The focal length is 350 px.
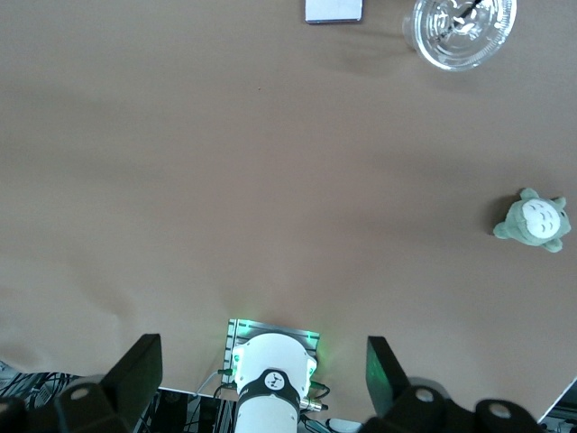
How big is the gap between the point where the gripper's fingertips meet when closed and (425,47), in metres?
0.34

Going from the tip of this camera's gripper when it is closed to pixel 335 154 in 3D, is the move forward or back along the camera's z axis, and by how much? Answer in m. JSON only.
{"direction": "forward", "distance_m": 0.403}

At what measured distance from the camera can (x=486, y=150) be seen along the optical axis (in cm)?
54.9

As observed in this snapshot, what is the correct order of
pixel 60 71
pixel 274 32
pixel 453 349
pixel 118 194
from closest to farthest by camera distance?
pixel 274 32, pixel 60 71, pixel 118 194, pixel 453 349

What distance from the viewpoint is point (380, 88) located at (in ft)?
1.70

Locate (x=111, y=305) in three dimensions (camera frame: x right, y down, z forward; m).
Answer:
(-0.385, 0.187, 0.743)

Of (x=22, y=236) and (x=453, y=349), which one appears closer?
(x=22, y=236)

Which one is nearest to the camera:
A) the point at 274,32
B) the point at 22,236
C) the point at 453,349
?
the point at 274,32

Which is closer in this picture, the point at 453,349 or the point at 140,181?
the point at 140,181

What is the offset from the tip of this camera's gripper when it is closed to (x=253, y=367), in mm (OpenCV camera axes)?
(-61, 231, 511)

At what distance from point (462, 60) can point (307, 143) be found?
254mm

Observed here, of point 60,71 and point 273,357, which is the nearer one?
point 60,71

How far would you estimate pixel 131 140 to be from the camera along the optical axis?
575mm

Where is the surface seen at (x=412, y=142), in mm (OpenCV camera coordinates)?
(193, -120, 551)

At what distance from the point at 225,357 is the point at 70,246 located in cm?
40.3

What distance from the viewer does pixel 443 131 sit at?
540mm

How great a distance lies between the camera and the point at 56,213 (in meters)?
0.65

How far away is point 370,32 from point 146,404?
51.2 cm

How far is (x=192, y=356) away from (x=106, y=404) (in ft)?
2.50

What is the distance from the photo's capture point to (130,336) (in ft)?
2.56

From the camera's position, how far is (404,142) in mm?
552

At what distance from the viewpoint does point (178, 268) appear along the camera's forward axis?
0.69m

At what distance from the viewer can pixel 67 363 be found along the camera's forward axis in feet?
2.74

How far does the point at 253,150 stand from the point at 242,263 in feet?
0.74

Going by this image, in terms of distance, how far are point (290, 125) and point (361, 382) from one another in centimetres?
60.6

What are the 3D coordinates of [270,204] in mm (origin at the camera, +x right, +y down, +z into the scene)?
(-36, -24, 614)

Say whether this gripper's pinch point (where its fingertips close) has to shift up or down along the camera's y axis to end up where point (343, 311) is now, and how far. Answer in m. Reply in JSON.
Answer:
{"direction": "down", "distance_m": 0.132}
